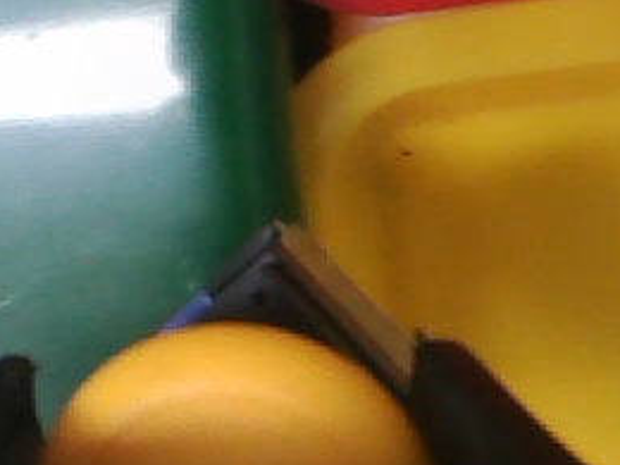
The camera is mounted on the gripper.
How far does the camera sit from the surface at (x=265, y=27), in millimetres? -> 197
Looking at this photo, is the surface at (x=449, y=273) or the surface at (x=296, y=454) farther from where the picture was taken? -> surface at (x=449, y=273)
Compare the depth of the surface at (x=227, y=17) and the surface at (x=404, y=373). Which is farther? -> surface at (x=227, y=17)
